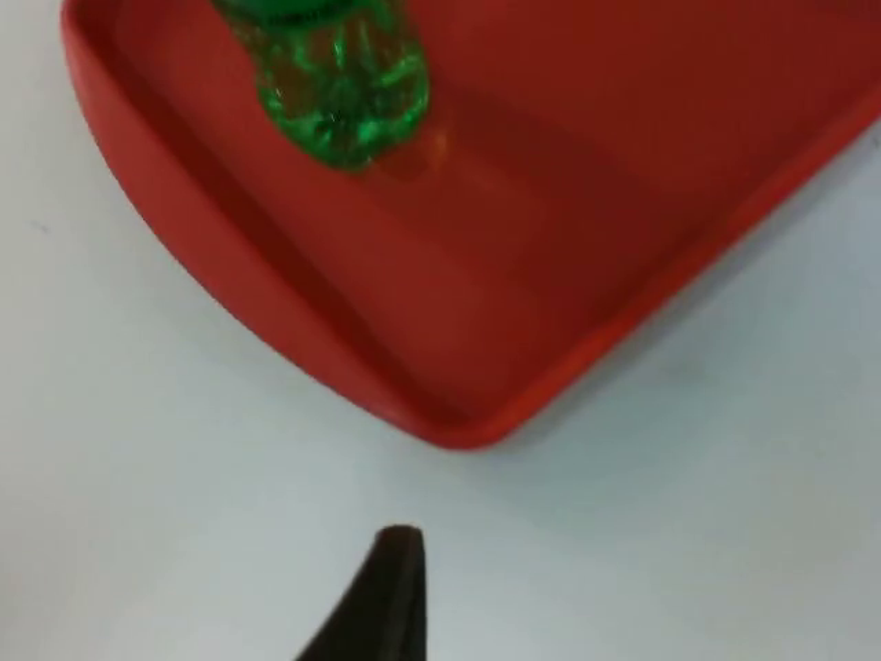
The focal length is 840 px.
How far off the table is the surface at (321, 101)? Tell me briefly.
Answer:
Its height is 4.0 cm.
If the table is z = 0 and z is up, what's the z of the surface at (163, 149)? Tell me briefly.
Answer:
It's 1.7 cm up.
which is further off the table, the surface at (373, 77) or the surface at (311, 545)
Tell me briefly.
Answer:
The surface at (373, 77) is higher.
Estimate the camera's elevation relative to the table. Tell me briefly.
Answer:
The camera is at 29.9 cm.
